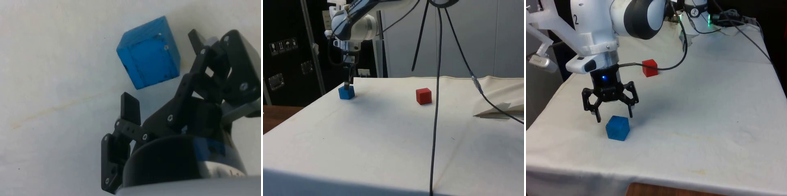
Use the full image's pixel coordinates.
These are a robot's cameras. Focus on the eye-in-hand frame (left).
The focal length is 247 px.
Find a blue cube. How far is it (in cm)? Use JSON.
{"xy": [148, 58], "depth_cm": 23.9}
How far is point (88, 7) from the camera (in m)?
0.27
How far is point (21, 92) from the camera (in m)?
0.36
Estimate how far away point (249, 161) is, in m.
0.37
